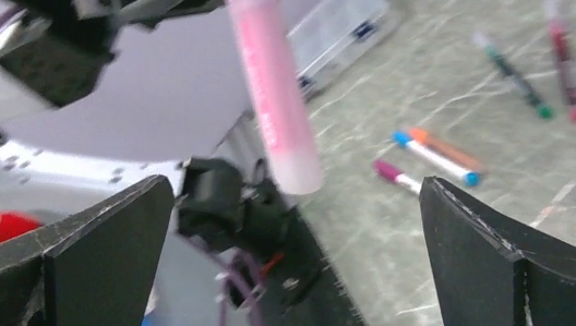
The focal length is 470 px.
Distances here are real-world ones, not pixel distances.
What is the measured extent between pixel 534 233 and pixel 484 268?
1.2 centimetres

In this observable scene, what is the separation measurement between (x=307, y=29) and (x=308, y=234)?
1.055 feet

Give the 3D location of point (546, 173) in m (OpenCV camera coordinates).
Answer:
(0.211, 0.009, 0.375)

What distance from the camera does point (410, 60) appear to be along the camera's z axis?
0.564 metres

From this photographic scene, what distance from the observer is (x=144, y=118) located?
2.576 feet

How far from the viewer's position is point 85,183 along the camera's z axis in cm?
49.0

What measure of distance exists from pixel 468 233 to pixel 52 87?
323 mm

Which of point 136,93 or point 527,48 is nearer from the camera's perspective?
point 527,48

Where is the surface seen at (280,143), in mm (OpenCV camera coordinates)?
(-2, -8, 179)

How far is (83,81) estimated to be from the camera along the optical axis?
0.336 metres

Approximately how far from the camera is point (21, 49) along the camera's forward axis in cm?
31.7

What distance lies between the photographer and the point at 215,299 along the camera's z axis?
646 millimetres

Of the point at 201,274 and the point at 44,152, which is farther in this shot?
the point at 201,274

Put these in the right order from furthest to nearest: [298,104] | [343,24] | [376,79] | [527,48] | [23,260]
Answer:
[343,24]
[376,79]
[527,48]
[298,104]
[23,260]

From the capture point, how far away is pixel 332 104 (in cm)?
65.1

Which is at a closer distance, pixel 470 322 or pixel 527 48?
pixel 470 322

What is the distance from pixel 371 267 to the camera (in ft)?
1.557

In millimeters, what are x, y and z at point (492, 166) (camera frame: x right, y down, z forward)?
(184, 3, 417)

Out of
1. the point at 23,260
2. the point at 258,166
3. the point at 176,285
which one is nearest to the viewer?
the point at 23,260

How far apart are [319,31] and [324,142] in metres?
0.175

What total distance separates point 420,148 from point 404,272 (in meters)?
0.124

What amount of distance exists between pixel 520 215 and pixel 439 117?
14.8cm

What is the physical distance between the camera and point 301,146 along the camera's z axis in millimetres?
180
